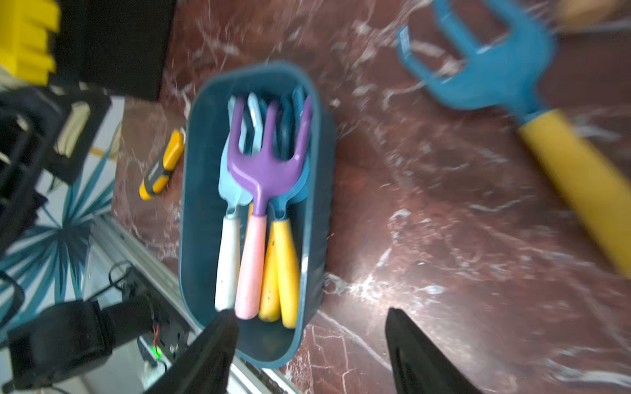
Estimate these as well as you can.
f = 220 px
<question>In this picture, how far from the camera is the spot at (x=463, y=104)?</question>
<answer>I'd say 0.164m.</answer>
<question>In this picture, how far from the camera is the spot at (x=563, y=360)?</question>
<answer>I'd say 0.150m.</answer>
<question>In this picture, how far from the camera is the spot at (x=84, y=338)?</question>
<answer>I'd say 0.286m.</answer>
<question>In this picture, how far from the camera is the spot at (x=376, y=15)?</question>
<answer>I'd say 0.209m.</answer>
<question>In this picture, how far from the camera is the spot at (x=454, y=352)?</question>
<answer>I'd say 0.180m.</answer>
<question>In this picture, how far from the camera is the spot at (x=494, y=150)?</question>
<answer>I'd say 0.168m.</answer>
